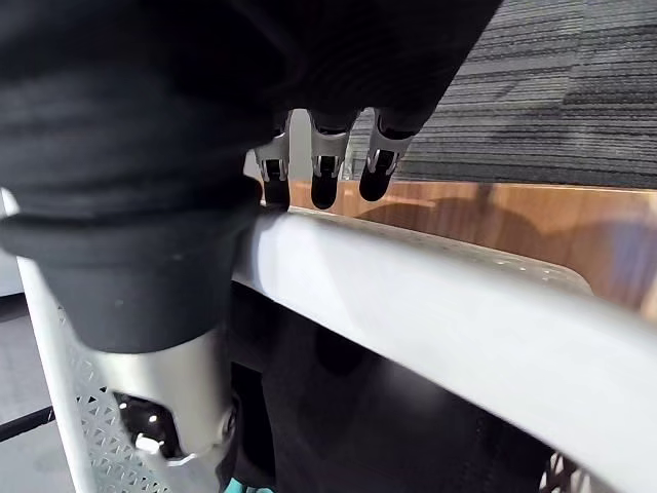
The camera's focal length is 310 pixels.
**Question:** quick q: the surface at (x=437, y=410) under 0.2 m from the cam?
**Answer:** yes

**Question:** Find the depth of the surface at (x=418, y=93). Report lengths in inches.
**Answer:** ~2.8 in

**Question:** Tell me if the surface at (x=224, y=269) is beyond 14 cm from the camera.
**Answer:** no

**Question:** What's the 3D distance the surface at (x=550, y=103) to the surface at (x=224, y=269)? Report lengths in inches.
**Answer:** ~23.0 in

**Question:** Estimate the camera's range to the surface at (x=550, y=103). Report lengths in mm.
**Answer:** ~456 mm

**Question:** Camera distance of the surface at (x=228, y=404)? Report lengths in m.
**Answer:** ~0.076 m

